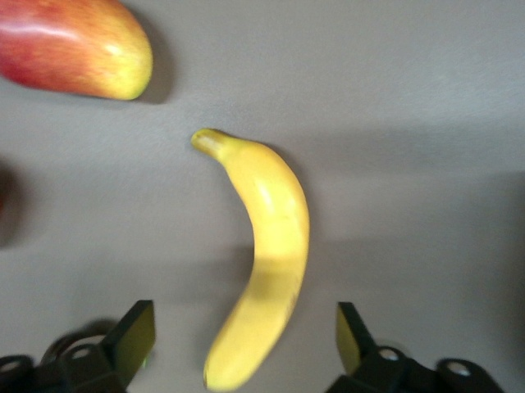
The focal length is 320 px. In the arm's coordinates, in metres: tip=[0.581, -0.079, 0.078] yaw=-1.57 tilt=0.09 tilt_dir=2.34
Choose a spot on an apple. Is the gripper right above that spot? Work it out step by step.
Apple: pixel (77, 47)
Spot straight below the gripper: (253, 285)
Error right in the picture ≈ -0.090 m
Error up in the picture ≈ 0.145 m
Picture right, in the arm's axes = (cos(yaw), sin(yaw)) = (cos(-1.57), sin(-1.57)) = (0.001, -1.000)
Picture up, in the arm's axes = (-sin(yaw), cos(yaw)) = (1.000, 0.001)
Move = error right * picture right + error up * picture up = -0.090 * (0.001, -1.000) + 0.145 * (1.000, 0.001) = (0.145, 0.090) m
Target = tip + move = (0.581, -0.079) + (0.145, 0.090) = (0.726, 0.011) m
Length of the move = sqrt(0.145^2 + 0.090^2) = 0.171 m
Lined up (within 0.02 m)? 0.171 >= 0.02, so no
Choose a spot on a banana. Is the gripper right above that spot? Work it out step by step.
Banana: pixel (267, 186)
Spot straight below the gripper: (253, 285)
Error right in the picture ≈ 0.010 m
Error up in the picture ≈ 0.065 m
Picture right, in the arm's axes = (cos(yaw), sin(yaw)) = (cos(-1.57), sin(-1.57)) = (0.001, -1.000)
Picture up, in the arm's axes = (-sin(yaw), cos(yaw)) = (1.000, 0.001)
Move = error right * picture right + error up * picture up = 0.010 * (0.001, -1.000) + 0.065 * (1.000, 0.001) = (0.065, -0.010) m
Target = tip + move = (0.581, -0.079) + (0.065, -0.010) = (0.646, -0.089) m
Length of the move = sqrt(0.065^2 + (-0.010)^2) = 0.066 m
Lined up (within 0.02 m)? 0.066 >= 0.02, so no
